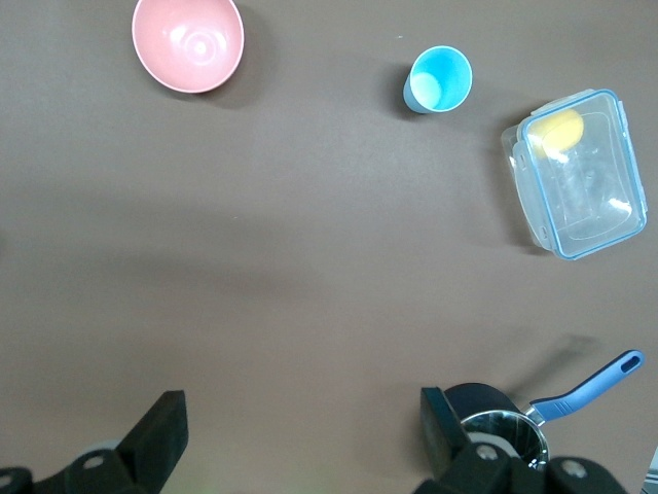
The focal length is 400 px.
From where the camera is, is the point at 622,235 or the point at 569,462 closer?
the point at 569,462

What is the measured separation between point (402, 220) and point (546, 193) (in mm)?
200

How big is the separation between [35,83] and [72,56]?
2.49 inches

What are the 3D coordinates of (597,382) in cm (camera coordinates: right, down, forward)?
(38.0, 19.1, 56.2)

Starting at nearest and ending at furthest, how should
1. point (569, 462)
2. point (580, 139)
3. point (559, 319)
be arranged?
point (569, 462), point (580, 139), point (559, 319)

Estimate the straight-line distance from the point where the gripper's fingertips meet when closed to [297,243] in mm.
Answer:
431

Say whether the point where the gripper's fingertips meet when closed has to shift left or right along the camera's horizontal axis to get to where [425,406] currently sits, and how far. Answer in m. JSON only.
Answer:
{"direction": "right", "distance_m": 0.044}

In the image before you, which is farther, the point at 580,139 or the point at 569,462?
the point at 580,139

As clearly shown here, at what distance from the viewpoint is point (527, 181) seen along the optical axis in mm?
540

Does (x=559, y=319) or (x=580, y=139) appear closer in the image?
(x=580, y=139)

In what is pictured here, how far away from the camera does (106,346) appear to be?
604 mm

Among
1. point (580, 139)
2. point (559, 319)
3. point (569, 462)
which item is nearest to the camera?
point (569, 462)

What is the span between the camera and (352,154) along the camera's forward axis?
569 millimetres

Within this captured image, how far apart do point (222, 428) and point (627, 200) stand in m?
0.697

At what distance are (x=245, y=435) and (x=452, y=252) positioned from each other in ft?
1.453

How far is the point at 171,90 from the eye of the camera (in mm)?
540

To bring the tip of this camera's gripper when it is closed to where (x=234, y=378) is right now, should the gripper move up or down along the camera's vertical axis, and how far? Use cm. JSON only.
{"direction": "down", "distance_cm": 14.4}

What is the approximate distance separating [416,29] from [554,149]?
0.813 ft

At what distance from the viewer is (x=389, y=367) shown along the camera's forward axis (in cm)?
63.3

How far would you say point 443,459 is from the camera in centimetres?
11.8

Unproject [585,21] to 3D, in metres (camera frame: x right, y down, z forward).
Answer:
(0.354, -0.317, 0.550)

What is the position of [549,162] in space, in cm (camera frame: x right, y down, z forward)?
(29.4, -11.7, 53.3)

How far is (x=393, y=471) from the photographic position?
2.203 feet

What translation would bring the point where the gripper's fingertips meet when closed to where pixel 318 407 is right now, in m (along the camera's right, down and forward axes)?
(-0.011, 0.196, 0.477)

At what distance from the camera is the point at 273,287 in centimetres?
59.9

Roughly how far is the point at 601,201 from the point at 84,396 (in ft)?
2.715

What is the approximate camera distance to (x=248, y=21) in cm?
52.9
